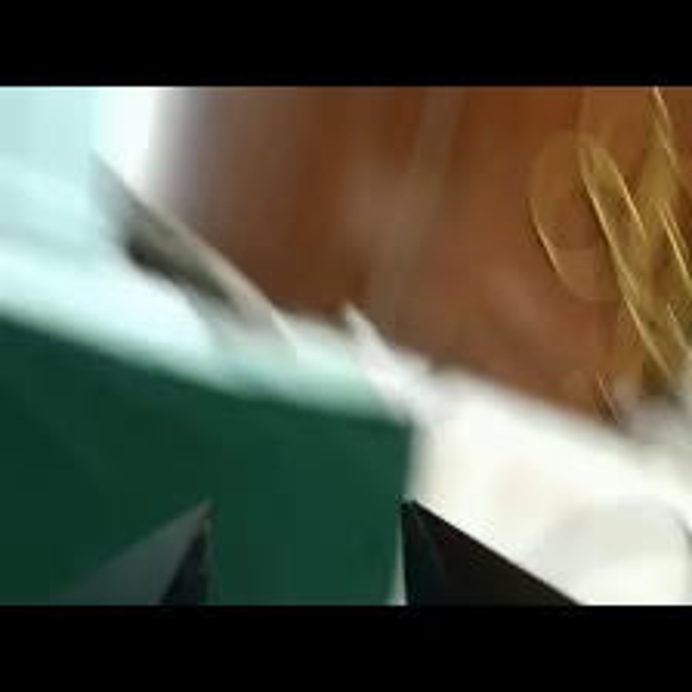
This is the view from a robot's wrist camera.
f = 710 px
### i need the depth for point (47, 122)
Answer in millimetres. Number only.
321

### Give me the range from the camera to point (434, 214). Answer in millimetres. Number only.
443

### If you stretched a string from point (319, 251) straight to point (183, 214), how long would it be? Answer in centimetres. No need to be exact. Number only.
8

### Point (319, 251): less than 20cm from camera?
no

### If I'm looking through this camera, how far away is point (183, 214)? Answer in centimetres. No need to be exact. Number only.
36

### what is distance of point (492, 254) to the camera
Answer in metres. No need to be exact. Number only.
0.47

